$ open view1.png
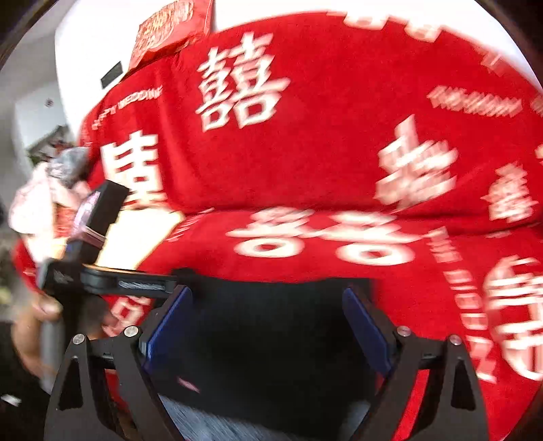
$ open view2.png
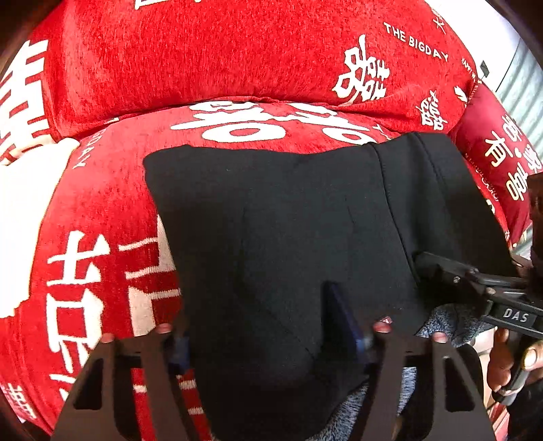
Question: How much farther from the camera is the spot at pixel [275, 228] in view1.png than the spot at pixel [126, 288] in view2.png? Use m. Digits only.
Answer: 0.312

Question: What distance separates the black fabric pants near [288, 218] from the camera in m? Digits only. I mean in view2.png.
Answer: 0.134

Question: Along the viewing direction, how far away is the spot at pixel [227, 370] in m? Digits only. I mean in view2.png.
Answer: 0.091

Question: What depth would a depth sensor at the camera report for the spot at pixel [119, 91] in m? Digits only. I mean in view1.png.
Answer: 0.493

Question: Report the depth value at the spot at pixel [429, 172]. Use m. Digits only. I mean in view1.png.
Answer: 0.338

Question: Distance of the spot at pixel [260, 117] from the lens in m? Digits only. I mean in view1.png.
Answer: 0.418

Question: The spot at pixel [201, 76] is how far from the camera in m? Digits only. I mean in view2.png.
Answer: 0.279

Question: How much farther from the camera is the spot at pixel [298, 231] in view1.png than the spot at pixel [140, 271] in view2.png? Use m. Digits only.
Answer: 0.278

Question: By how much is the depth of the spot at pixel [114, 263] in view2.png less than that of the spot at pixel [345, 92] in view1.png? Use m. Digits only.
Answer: 0.204

